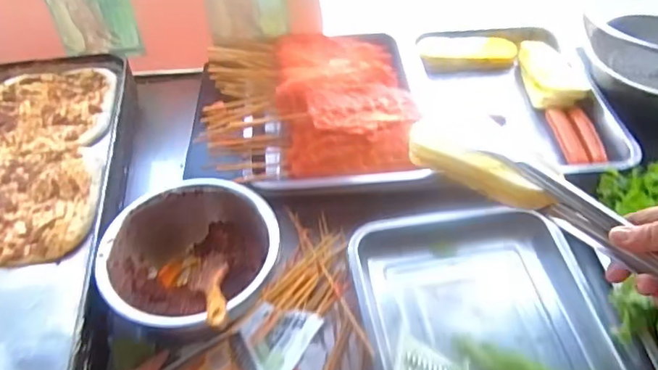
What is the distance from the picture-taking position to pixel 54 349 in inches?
22.36

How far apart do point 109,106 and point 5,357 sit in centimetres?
38.5

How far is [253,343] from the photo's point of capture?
570 mm

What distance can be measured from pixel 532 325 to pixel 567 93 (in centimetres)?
35.7

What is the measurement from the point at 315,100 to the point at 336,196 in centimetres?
13.4

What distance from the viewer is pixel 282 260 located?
2.265 ft

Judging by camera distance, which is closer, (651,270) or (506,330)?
(651,270)

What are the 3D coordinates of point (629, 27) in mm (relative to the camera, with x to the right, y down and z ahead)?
(491, -256, 896)

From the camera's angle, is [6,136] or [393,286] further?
[6,136]

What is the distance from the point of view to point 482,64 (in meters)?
0.901

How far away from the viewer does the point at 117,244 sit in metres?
0.626

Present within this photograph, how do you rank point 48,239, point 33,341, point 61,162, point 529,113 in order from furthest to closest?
point 529,113
point 61,162
point 48,239
point 33,341

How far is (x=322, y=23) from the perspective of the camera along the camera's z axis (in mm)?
912

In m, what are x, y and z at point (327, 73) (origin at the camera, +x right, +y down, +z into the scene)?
(-0.003, -0.155, 0.764)

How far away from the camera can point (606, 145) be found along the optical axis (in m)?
0.751

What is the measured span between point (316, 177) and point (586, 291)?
342mm

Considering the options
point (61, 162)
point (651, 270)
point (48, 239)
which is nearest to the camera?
point (651, 270)

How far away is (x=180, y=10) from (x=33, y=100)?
0.892 ft

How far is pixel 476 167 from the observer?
514mm

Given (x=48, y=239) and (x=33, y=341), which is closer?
(x=33, y=341)

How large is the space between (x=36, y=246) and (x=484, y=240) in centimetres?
54.3

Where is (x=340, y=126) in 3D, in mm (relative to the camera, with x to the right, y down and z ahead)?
(16, -76, 716)

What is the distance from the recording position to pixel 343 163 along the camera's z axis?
0.701 m
